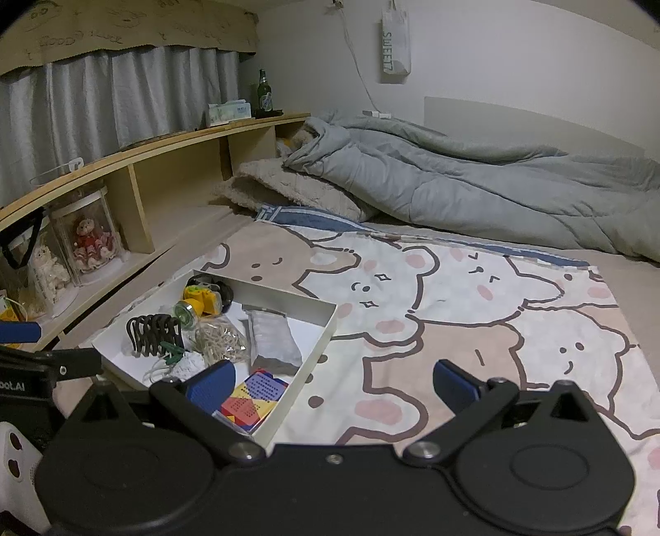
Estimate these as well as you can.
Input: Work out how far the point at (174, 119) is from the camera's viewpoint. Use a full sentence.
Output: The z-distance from the camera to the point at (174, 119) is 96.7 cm.
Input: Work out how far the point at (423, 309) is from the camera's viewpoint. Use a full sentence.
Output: The z-distance from the camera to the point at (423, 309) is 54.2 cm.
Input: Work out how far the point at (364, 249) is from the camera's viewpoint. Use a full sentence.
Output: The z-distance from the camera to the point at (364, 249) is 73.0 cm.
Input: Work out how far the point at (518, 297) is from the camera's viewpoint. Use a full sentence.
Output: The z-distance from the camera to the point at (518, 297) is 54.9 cm.
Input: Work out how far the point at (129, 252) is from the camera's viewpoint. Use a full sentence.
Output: The z-distance from the camera to the point at (129, 252) is 72.2 cm.
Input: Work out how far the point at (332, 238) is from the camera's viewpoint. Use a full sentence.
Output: The z-distance from the camera to the point at (332, 238) is 78.5 cm.
